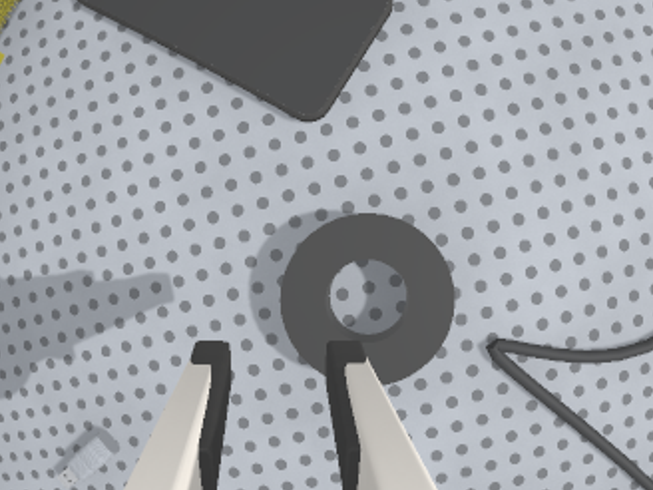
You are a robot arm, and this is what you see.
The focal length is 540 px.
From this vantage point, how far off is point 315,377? About 0.227 m
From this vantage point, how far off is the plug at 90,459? About 0.228 m
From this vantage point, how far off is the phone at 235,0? About 0.220 m
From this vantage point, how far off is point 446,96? About 0.221 m
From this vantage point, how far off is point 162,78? About 0.233 m
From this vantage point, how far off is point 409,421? About 0.224 m
